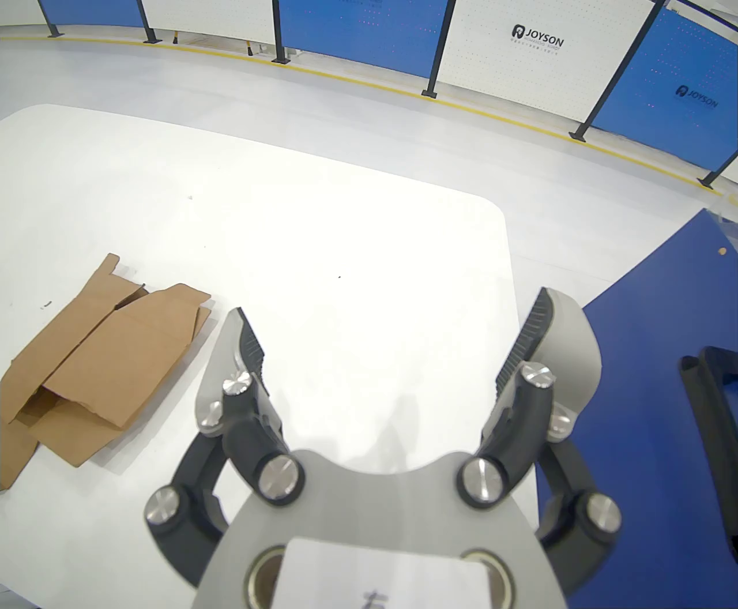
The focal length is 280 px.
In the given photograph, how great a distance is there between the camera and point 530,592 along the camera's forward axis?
43mm

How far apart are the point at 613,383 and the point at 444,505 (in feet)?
0.950

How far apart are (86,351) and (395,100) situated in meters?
2.968

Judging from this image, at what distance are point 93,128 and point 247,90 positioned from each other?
2278mm

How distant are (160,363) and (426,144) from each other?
2305 millimetres

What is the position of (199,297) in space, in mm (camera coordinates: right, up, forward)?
(-175, -4, 267)

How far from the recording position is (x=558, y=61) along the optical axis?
7.206 ft

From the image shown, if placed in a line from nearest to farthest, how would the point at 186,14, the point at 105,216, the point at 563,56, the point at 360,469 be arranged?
the point at 360,469, the point at 105,216, the point at 563,56, the point at 186,14

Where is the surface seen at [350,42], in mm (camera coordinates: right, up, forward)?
(-249, 2317, 2468)

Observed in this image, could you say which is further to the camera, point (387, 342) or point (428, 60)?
point (428, 60)

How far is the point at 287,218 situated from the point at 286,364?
0.217 metres

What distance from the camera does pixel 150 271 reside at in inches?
11.99

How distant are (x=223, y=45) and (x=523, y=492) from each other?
4.050 metres

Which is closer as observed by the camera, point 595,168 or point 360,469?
point 360,469

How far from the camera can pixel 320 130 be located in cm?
199.7

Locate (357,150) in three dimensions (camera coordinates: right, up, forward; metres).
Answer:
(-0.127, 0.990, 1.913)

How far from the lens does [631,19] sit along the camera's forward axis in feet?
5.967

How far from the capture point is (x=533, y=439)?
0.067m

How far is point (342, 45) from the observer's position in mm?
2495

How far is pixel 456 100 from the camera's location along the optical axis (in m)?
2.683

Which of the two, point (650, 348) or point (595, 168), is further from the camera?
point (595, 168)

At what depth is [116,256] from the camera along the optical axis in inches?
11.23

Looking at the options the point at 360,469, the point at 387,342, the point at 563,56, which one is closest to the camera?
the point at 360,469
